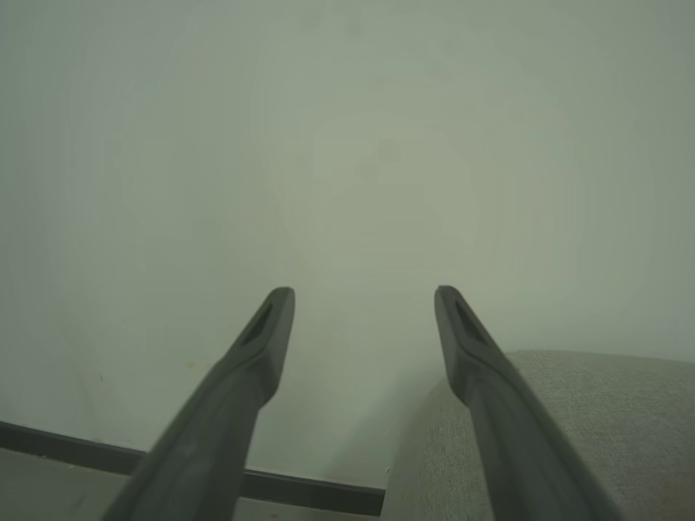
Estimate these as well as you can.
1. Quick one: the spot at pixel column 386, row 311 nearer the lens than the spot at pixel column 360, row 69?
no
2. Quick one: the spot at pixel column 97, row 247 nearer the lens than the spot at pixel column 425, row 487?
no
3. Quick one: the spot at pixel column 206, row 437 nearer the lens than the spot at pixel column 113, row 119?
yes
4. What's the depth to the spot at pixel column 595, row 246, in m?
0.293 metres
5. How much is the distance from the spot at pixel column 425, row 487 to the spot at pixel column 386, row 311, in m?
0.161 metres
